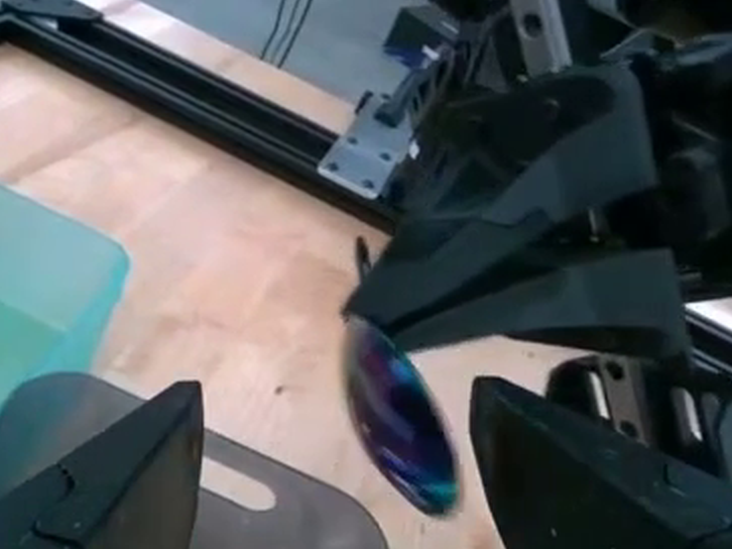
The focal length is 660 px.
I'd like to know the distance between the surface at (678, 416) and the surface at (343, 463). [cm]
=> 18.2 centimetres
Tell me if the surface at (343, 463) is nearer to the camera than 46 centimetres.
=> Yes
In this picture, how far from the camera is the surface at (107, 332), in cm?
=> 33.4 centimetres
